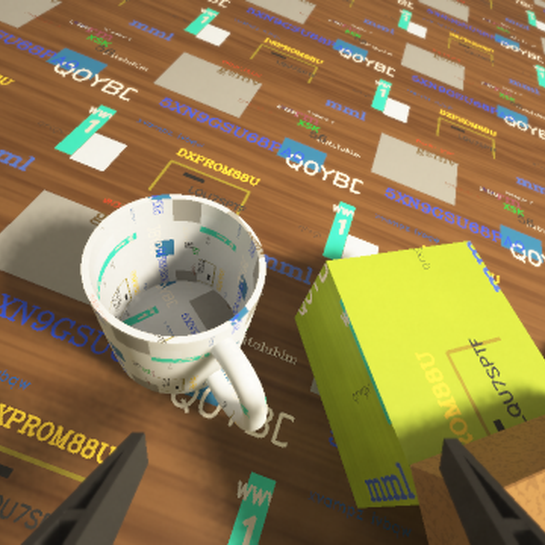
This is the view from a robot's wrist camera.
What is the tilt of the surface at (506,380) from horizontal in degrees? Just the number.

0

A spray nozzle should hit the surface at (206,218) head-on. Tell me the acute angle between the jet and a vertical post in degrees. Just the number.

90

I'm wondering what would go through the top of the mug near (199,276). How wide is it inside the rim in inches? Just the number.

2.6

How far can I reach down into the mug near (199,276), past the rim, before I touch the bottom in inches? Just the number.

2.7

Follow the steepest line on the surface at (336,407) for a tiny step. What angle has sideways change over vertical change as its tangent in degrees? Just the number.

0

